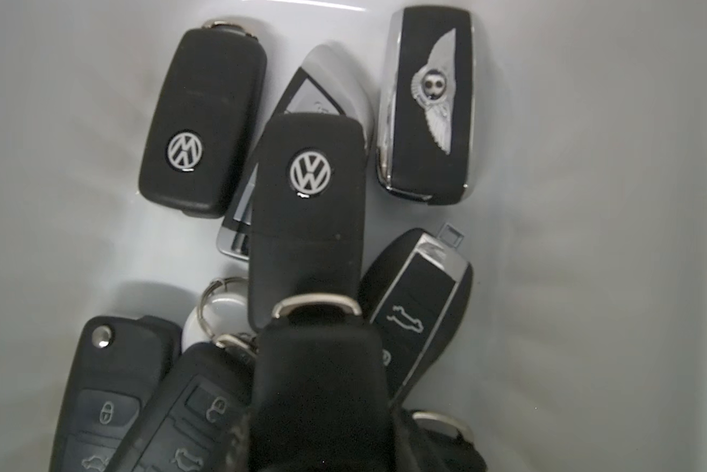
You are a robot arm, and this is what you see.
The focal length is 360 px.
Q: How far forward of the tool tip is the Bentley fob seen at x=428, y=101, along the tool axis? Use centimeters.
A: 5.9 centimeters along the approach axis.
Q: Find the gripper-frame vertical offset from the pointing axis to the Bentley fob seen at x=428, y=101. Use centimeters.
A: The gripper's vertical error to the Bentley fob seen at x=428, y=101, expressed in its own frame, is 6.5 centimeters up.
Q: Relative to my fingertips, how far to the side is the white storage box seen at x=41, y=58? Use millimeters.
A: 71 millimeters to the left to line up with the white storage box seen at x=41, y=58.
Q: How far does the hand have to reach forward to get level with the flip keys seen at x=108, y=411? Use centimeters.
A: It's 1.1 centimeters.
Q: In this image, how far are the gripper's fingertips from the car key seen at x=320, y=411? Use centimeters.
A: About 1.8 centimeters from the car key seen at x=320, y=411.
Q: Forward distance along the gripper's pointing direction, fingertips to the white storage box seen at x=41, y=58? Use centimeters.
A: 3.4 centimeters forward.
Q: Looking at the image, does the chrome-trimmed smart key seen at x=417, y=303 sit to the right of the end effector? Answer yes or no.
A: Yes.
